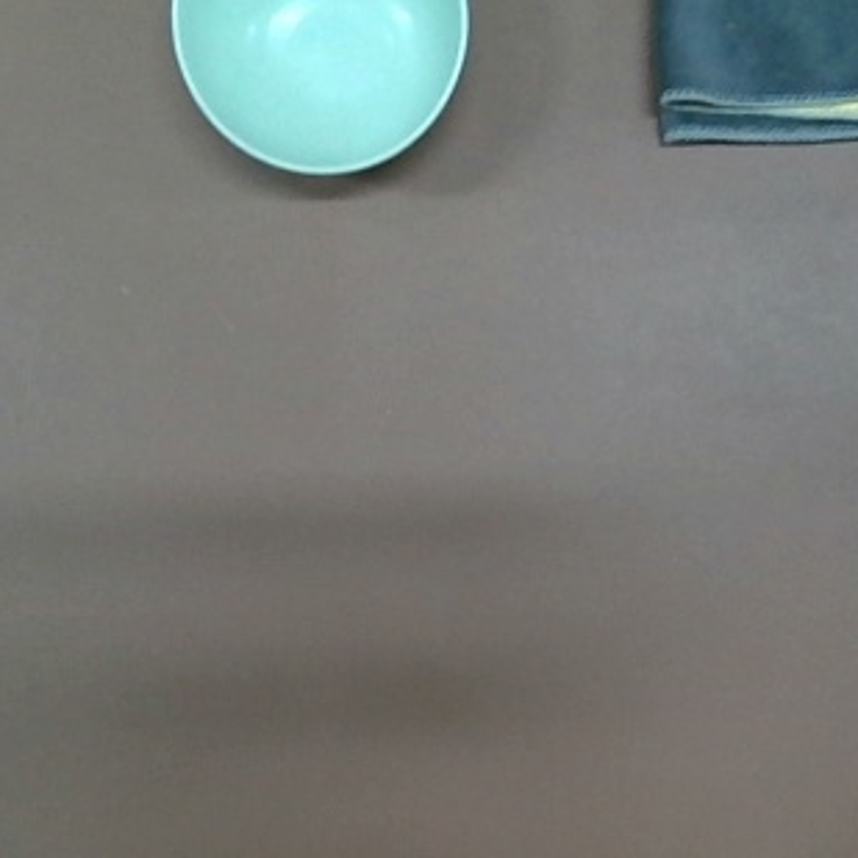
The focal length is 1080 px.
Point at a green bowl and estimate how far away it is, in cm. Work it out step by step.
Position in the image: (320, 20)
Endpoints: (173, 29), (470, 29)
Apparent size = 470 - 173 = 297 px
True size: about 13.9 cm
Depth = focal length * true size / apparent size = 1080 * 13.9 / 297 = 50.5 cm
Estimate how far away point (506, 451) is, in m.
0.563
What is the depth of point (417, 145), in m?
0.543
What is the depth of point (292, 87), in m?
0.533
